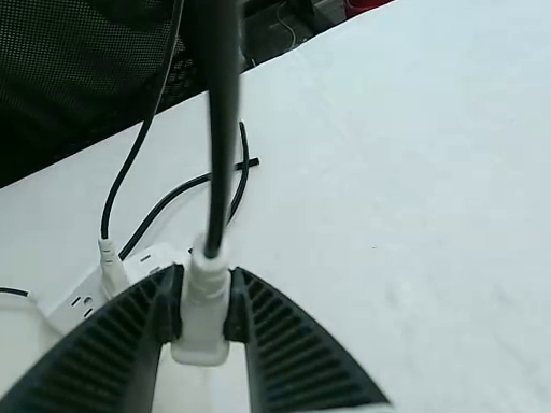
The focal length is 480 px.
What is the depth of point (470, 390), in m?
0.20
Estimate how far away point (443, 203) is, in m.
0.27
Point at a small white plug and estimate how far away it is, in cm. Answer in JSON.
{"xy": [200, 345], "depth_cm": 13.0}
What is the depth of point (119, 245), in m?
0.35
